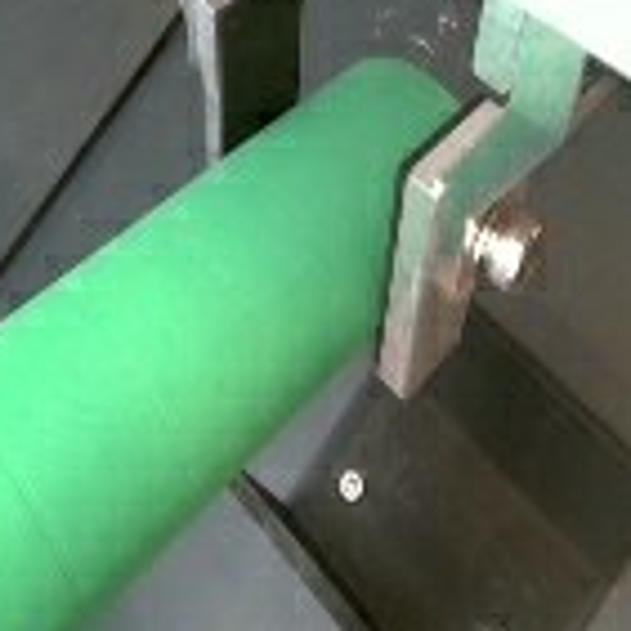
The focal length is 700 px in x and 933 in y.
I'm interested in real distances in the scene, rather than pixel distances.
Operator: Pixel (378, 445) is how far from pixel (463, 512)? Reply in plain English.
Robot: Going straight from pixel (463, 512) to pixel (378, 445) covers 4.3 centimetres.
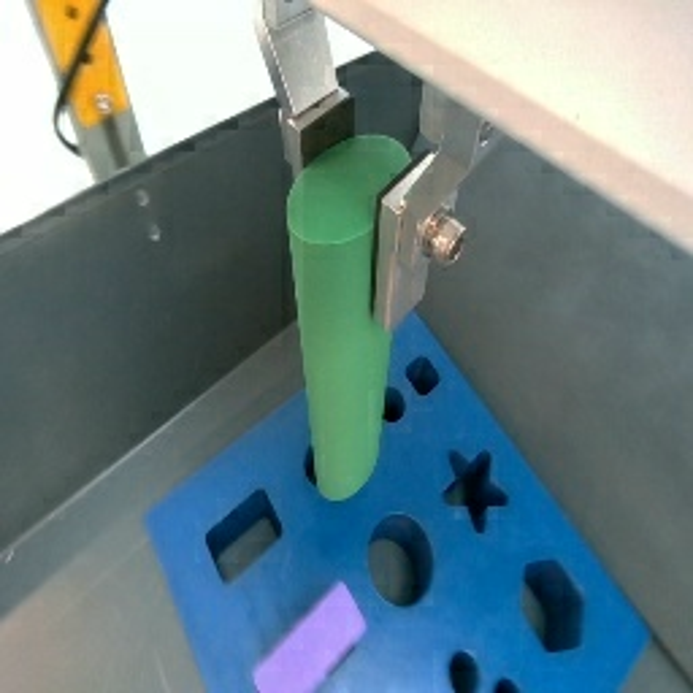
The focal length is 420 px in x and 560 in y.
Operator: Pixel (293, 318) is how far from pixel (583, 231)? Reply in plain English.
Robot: Going straight from pixel (583, 231) to pixel (293, 318) covers 24.7 centimetres.
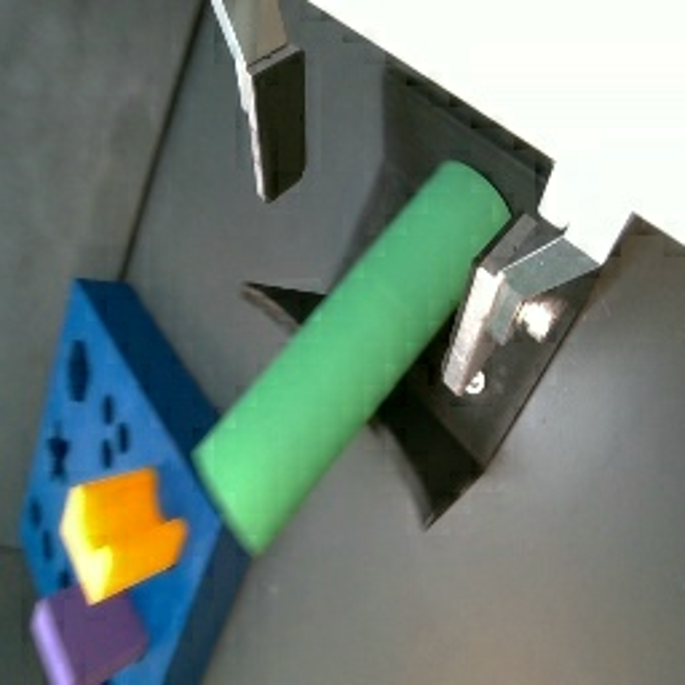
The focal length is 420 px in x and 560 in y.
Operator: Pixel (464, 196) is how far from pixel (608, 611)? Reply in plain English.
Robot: Going straight from pixel (608, 611) to pixel (464, 196) covers 15.2 centimetres.
